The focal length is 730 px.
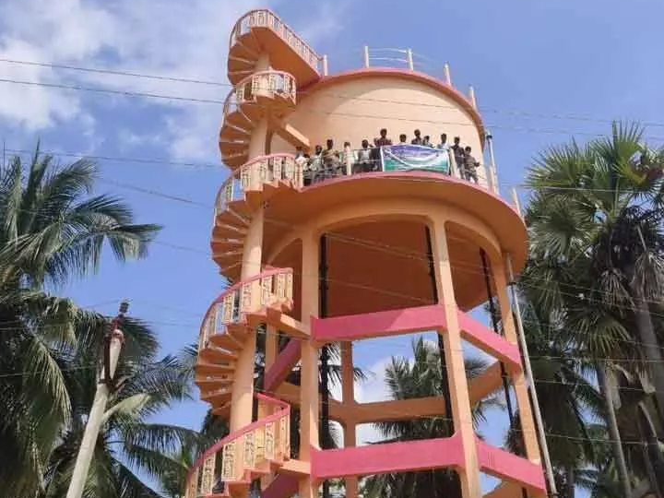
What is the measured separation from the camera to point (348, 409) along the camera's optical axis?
20554 mm

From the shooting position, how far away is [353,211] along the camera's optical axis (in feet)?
60.1

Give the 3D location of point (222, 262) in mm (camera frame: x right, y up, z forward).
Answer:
(-2983, -365, 20121)

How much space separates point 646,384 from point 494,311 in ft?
15.2

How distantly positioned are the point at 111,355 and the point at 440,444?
7584mm

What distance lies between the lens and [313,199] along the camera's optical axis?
18399 millimetres

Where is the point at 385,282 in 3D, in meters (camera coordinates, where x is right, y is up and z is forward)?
(1.65, -1.02, 22.04)

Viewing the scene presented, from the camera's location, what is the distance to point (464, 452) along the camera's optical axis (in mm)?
15149

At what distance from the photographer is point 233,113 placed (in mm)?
19962

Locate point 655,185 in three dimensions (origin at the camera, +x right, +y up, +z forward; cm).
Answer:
(833, 163, 1831)

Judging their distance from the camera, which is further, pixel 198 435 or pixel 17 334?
pixel 198 435

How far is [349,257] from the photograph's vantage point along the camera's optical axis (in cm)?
2105

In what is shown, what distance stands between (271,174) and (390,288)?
20.5 ft

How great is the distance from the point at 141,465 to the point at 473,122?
1415 cm

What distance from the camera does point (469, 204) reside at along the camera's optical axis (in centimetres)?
1861

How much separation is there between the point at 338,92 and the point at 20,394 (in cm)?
1142

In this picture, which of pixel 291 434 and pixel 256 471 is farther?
pixel 291 434

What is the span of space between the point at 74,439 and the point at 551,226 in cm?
1417

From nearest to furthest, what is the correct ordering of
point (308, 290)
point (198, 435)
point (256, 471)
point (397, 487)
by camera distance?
point (256, 471) → point (308, 290) → point (198, 435) → point (397, 487)

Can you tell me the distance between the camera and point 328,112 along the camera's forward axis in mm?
20615

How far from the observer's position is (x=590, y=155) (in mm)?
19110

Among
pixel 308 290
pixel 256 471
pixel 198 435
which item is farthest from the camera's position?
pixel 198 435

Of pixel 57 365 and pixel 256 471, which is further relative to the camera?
pixel 57 365
